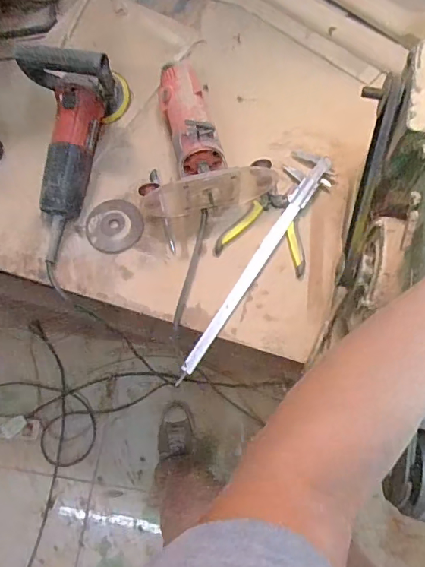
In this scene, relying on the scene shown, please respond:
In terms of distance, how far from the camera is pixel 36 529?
1177 millimetres

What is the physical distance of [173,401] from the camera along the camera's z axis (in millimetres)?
1231

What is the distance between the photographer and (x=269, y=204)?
2.215ft

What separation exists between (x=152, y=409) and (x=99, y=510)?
11.75 inches

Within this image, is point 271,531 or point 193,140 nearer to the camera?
point 271,531

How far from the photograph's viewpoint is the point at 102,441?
4.099 feet

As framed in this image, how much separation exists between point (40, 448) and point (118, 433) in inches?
8.44

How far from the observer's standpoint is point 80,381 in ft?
4.359

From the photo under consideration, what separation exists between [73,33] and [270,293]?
1.920 ft

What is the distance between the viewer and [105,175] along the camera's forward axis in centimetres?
70.5

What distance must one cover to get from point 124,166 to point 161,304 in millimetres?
239

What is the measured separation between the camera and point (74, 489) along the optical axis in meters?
1.211

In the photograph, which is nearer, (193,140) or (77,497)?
(193,140)

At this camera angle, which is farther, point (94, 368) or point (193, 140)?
point (94, 368)

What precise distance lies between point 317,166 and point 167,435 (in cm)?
85.2

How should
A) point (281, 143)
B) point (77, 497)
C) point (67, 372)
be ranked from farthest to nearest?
point (67, 372)
point (77, 497)
point (281, 143)

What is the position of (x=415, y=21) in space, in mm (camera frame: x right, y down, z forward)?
(340, -438, 739)

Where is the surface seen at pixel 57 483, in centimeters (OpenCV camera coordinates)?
(-42.7, 54.8, 121.3)

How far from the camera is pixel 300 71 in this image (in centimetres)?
75.1

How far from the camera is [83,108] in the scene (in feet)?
2.153

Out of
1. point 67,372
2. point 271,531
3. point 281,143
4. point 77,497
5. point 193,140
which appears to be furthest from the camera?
point 67,372

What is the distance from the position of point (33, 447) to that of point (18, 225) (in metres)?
0.751

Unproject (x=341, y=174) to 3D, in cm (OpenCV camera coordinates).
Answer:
(20.0, -16.8, 68.1)
